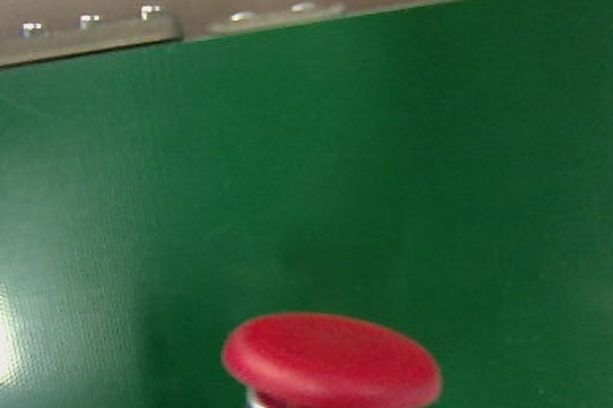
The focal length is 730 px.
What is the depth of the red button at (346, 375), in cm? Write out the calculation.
Real size: about 4.2 cm
Edges: (224, 351), (438, 394)
Size in the image = sqrt((438 - 224)^2 + (394 - 351)^2) = 218 px
Depth = focal length * real size / size in the image = 730 * 4.2 / 218 = 14.1 cm
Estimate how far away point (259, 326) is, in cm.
15.1
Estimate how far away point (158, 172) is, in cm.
17.1
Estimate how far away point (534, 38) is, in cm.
16.9
